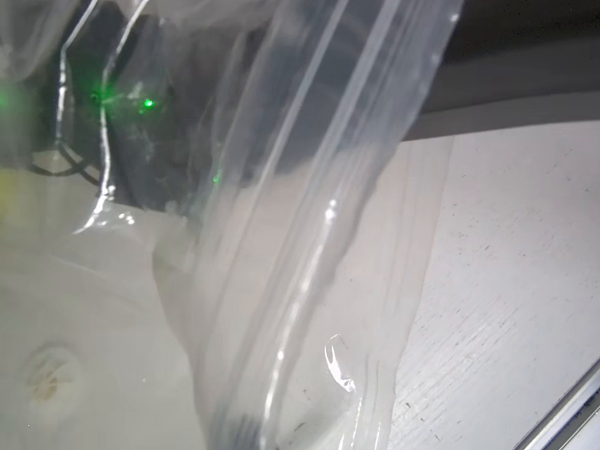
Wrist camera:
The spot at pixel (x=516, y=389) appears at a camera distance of 35.9 centimeters.
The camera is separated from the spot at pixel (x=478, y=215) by 37.4 centimeters.
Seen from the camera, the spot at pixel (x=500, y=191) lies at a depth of 37.8 centimeters.
